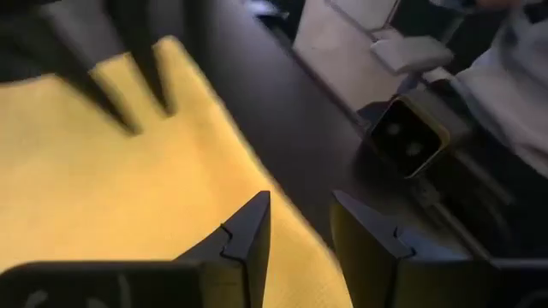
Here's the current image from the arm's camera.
How big is the sideways gap from the hand to the yellow cloth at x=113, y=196, and which way?
A: 9.4 centimeters left
B: 9.4 centimeters right
A

camera to the yellow cloth distance pls
A: 14.2 centimeters
B: 24.8 centimeters
A

